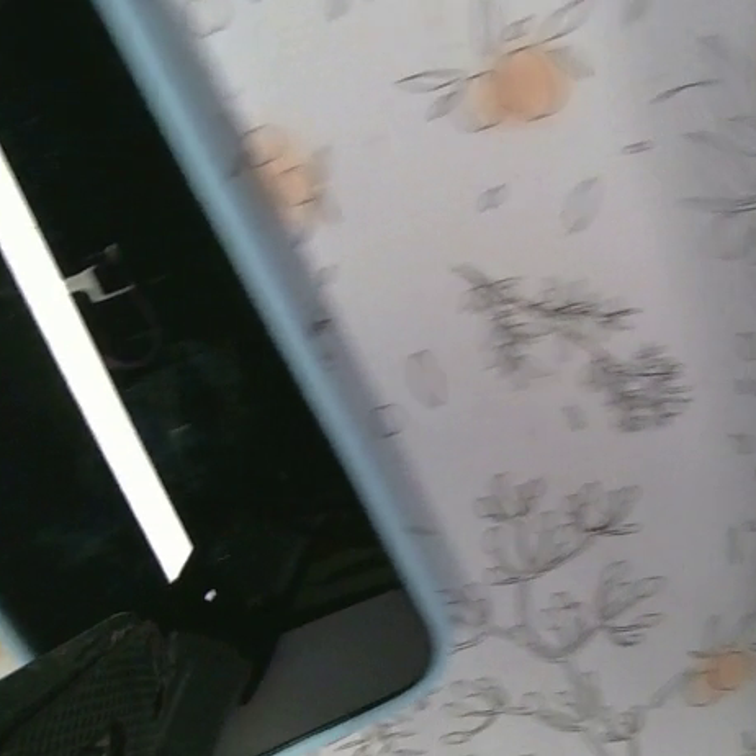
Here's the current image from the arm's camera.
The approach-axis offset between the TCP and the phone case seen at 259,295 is 54 mm.
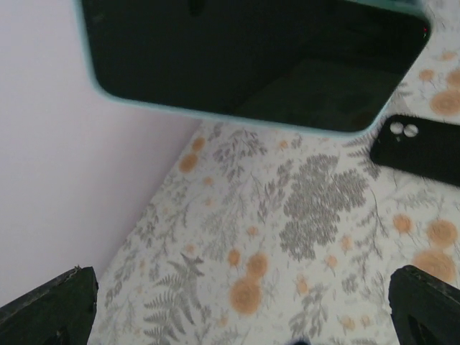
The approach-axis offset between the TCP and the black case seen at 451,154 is 269 mm.
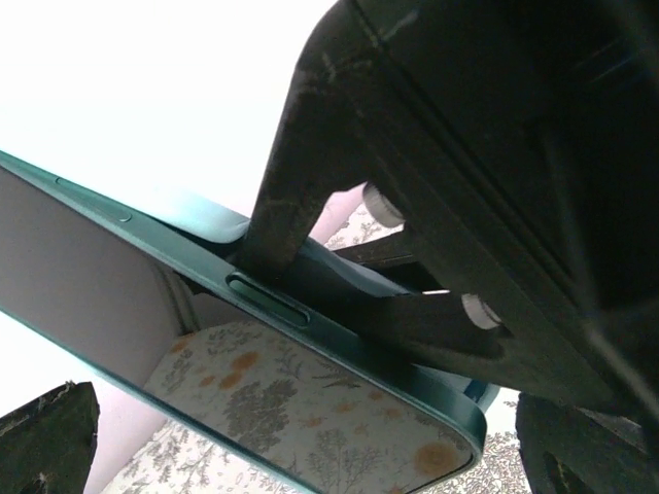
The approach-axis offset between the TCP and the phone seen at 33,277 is 26 mm.
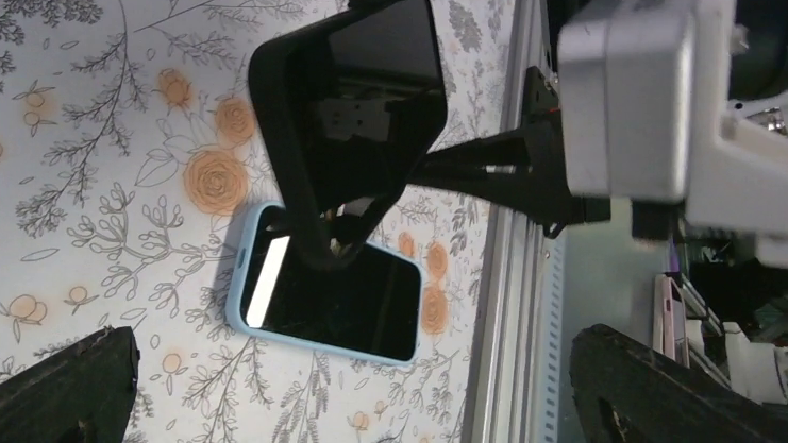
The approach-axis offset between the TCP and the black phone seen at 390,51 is 128 mm.
